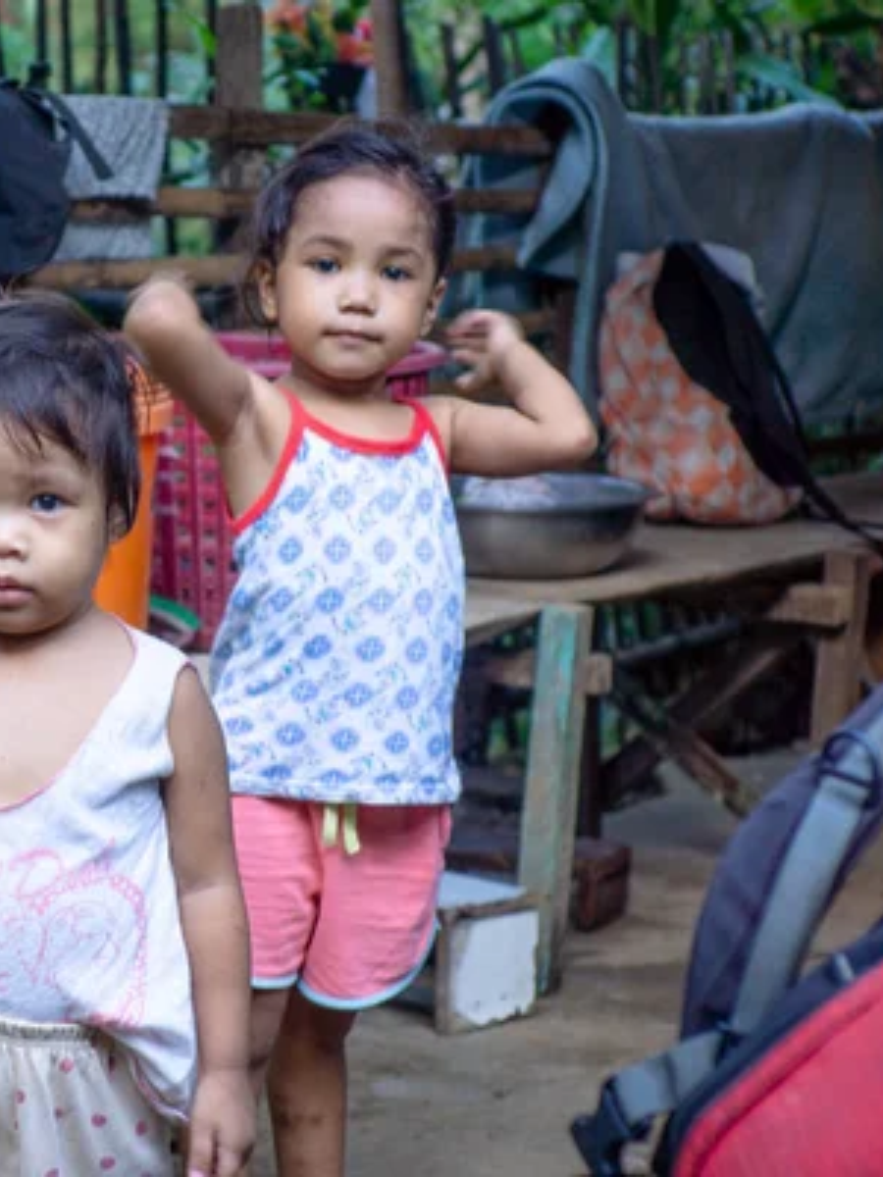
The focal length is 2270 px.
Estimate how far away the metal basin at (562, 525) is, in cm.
435.9
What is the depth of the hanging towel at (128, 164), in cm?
421.9
